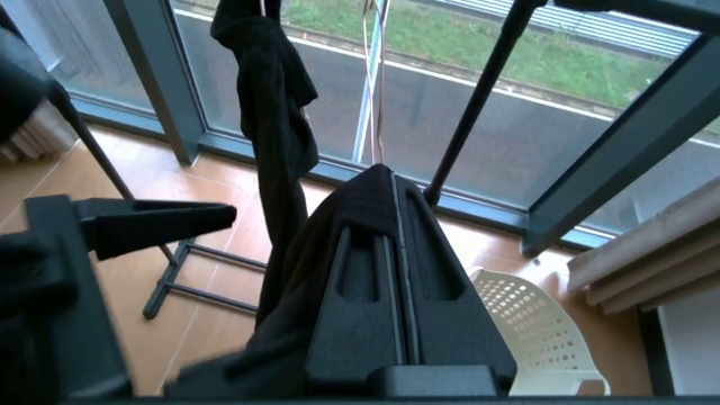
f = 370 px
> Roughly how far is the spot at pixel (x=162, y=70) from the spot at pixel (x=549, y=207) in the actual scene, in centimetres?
About 155.8 centimetres apart.
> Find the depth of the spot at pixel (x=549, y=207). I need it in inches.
The camera is 56.2 inches from the spot at pixel (x=549, y=207).
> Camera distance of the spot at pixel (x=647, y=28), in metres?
Depth: 0.924 metres.
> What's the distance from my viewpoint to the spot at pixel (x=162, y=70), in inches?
The camera is 52.2 inches from the spot at pixel (x=162, y=70).
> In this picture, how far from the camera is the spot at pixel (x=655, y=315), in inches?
Estimated at 55.2 inches.
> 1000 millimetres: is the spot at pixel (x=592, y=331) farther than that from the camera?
yes
